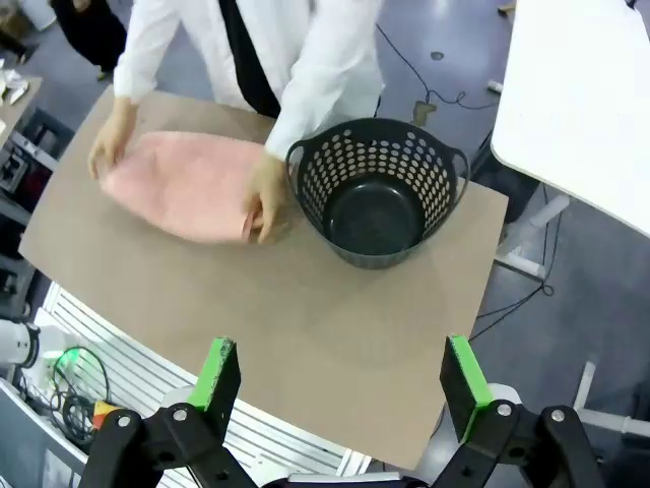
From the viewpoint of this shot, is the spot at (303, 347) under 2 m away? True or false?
true
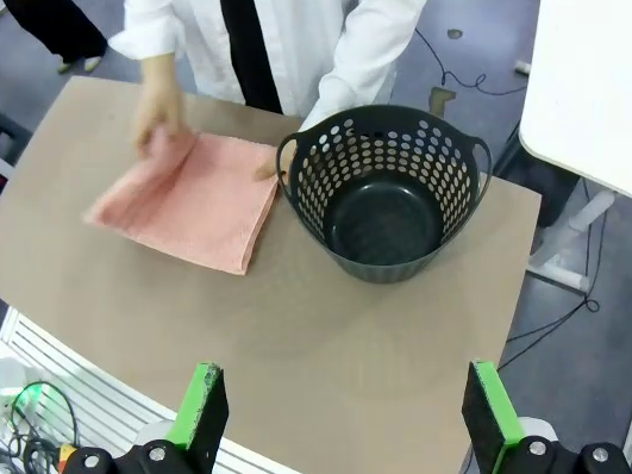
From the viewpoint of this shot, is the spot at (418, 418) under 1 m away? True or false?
true
